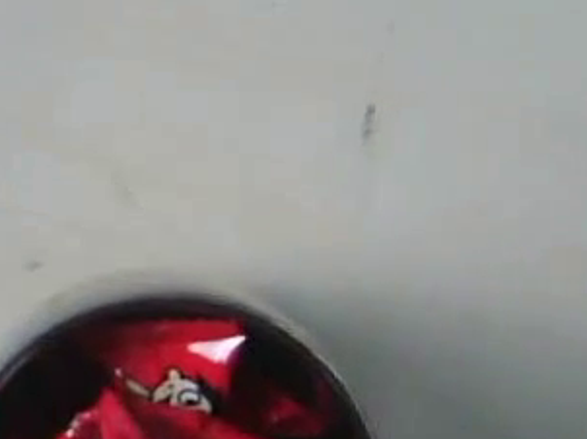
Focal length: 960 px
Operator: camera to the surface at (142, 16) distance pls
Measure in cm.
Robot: 21.5 centimeters
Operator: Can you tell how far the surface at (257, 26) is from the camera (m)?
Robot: 0.220 meters
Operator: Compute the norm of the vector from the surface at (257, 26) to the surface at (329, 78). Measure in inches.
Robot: 0.8 inches
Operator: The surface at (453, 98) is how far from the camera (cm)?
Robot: 22.8 centimeters
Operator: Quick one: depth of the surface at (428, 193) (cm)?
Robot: 22.5 centimeters
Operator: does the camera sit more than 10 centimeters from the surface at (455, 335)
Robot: yes
